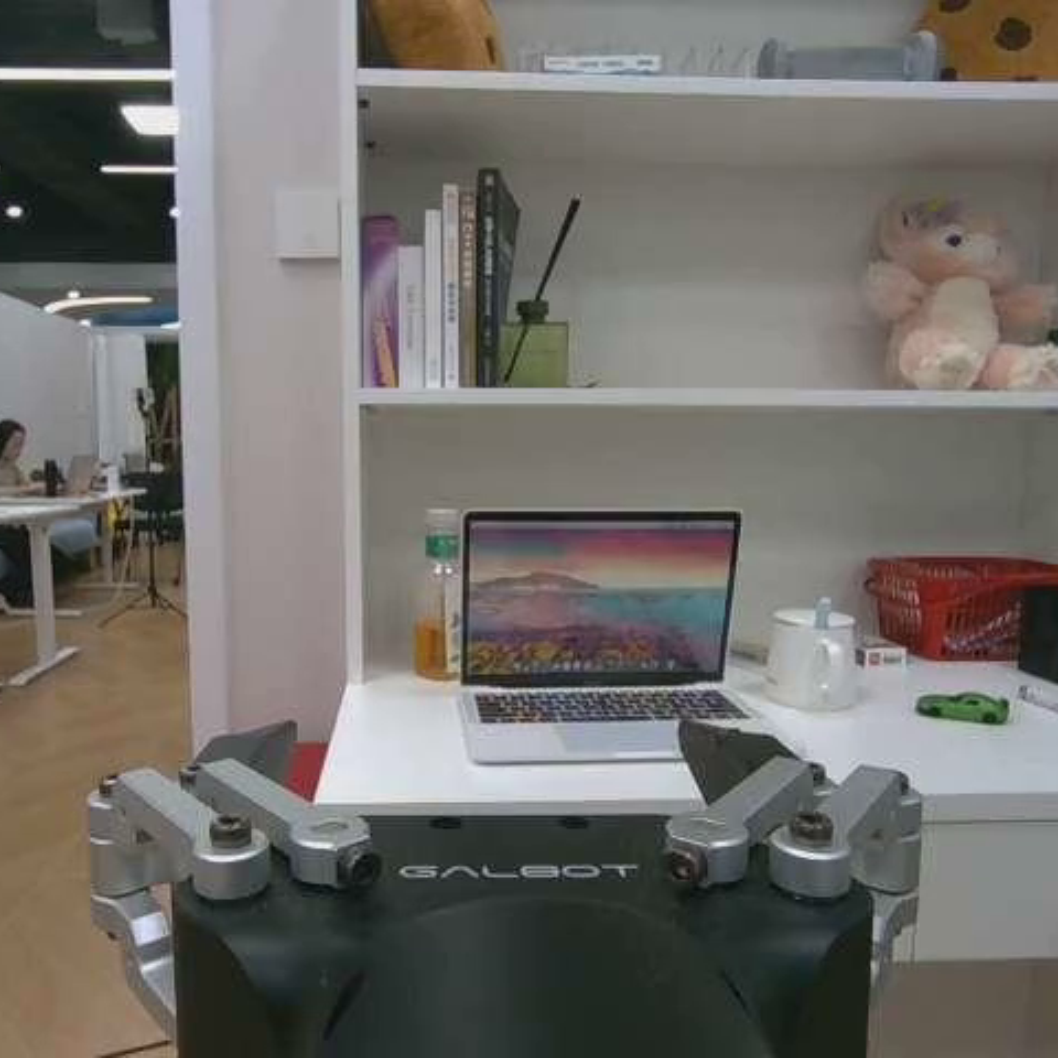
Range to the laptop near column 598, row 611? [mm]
951 millimeters.
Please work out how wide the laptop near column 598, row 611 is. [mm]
296 millimeters.
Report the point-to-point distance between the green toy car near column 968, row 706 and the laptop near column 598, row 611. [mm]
387 millimeters.
